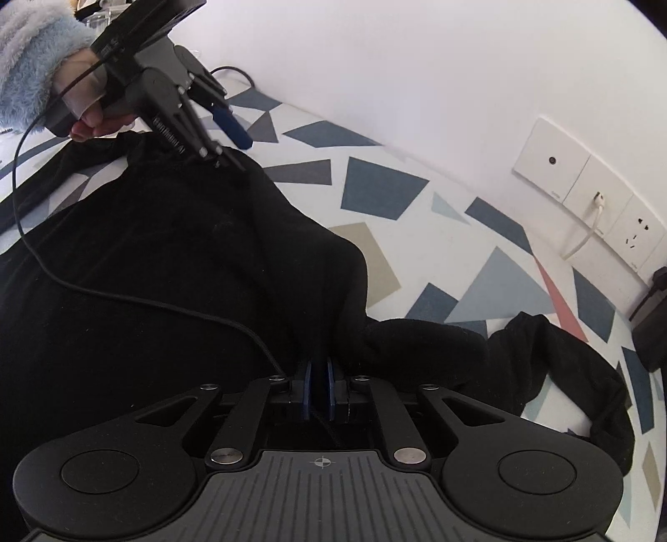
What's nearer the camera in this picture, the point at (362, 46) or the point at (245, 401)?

The point at (245, 401).

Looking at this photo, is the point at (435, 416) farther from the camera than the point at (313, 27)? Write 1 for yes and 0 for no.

0

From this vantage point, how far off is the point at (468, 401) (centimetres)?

7.8 centimetres.

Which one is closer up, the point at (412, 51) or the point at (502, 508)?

The point at (502, 508).

